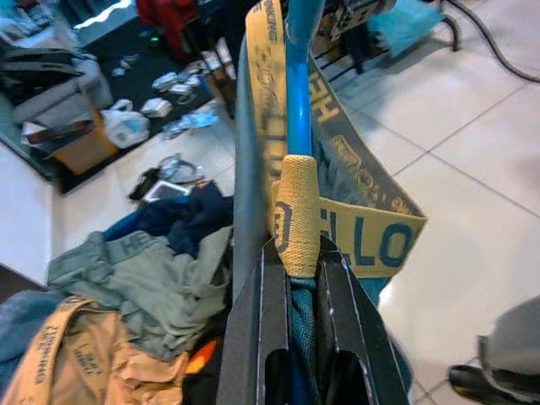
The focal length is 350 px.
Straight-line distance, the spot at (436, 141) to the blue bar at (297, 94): 1310 mm.
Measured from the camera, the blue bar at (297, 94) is 107 mm away.
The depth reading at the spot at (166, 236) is 487 mm.
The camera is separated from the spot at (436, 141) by 1258 mm.
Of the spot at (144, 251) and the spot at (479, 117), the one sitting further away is the spot at (479, 117).
